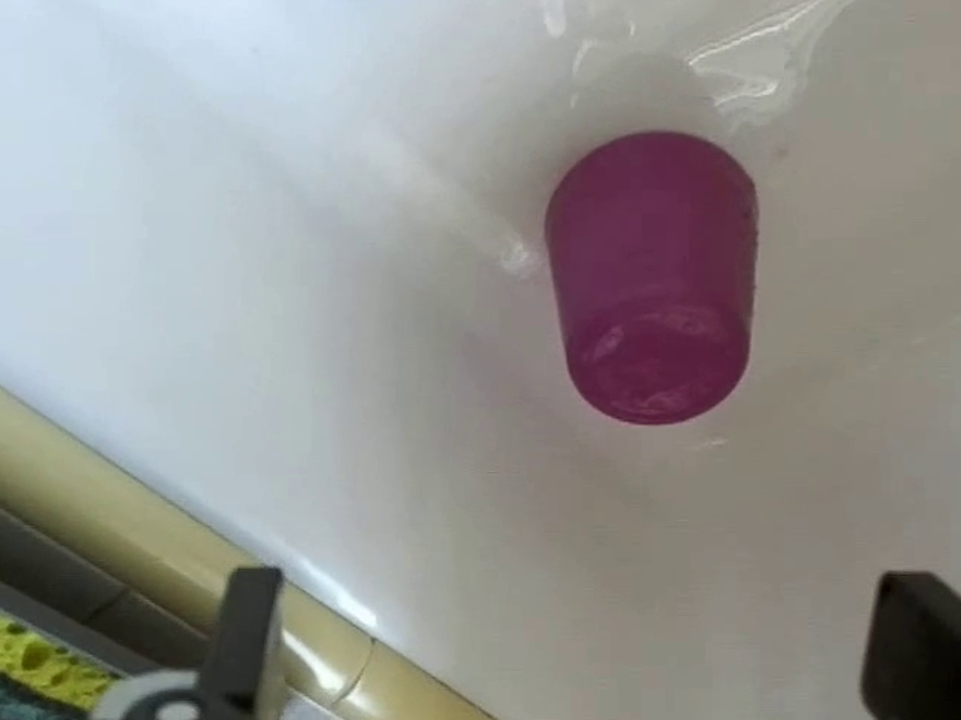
1. Does the purple cup fall inside the right half of the frame?
A. yes
B. no
A
2. Which half of the photo should I crop off to remove the purple cup, left or right?
A. left
B. right
B
